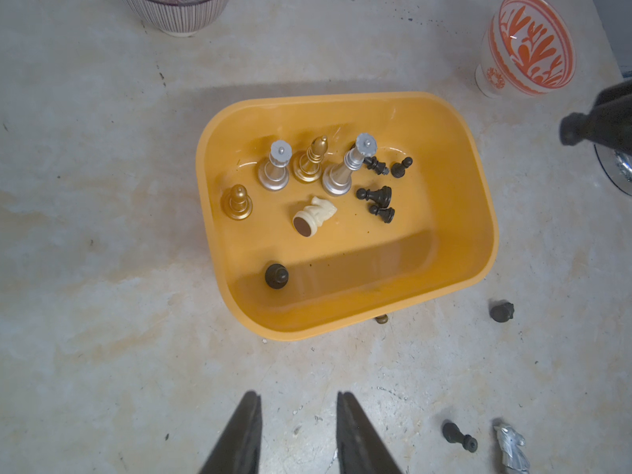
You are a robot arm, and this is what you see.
To bring the tool in line with the cream knight at pixel 316,214, nudge it right.
According to the wrist camera, the cream knight at pixel 316,214 sits relative to the claw's center line at 3 mm up.
The cream knight at pixel 316,214 appears at a camera distance of 244 mm.
